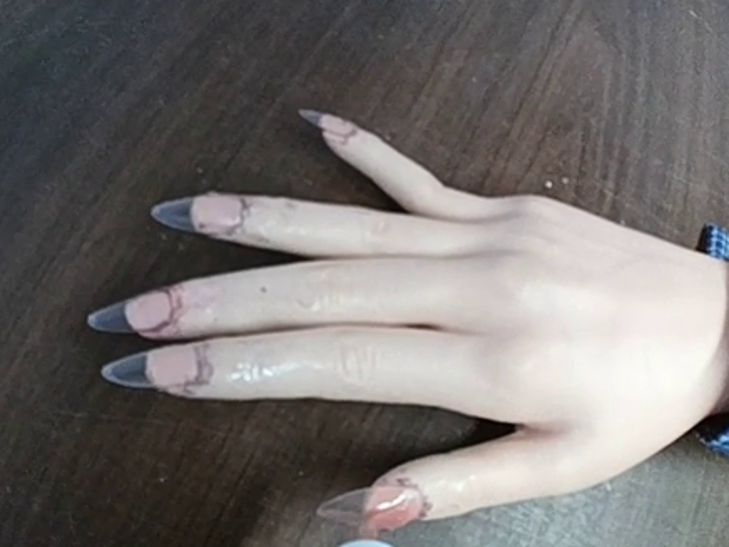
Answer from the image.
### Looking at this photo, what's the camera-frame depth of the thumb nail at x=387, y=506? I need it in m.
0.121 m

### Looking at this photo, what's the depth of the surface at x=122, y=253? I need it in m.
0.153 m

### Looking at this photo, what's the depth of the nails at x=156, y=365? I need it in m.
0.110 m

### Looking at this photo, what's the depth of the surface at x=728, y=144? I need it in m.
0.221 m

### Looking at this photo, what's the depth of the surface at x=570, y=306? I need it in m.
0.139 m

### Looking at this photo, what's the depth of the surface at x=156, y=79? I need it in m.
0.173 m

